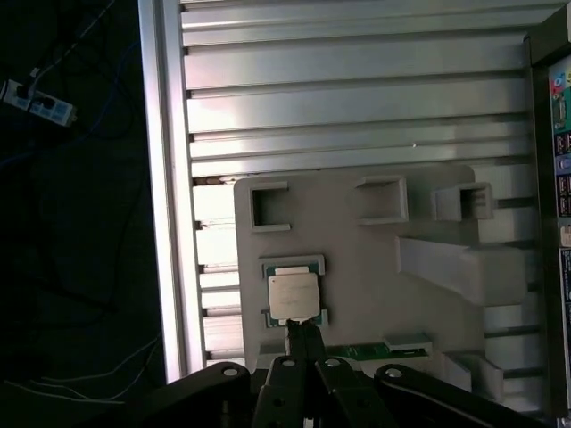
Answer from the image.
Report the depth value at the ribbed table @ column 357, row 115. Give it in cm. Just the number.

32

Determine whether the cpu @ column 293, row 297 is located at a distance greater than 40 cm from the camera.

No

What's the depth of the grey holder @ column 375, row 259 in this frame, in cm? Just the number.

31

Work out how far the point at column 70, row 100 is from the camera's viewpoint. Give it in cm. Just the number.

114

is the point at column 479, row 89 more distant from the lens than the point at column 252, row 386

Yes

How far away does the point at column 25, row 48 sit from the point where this was shot, in cm? Just the number.

114

From where this photo was taken, how far away is the point at column 119, row 82, in cm? Just the number.

114

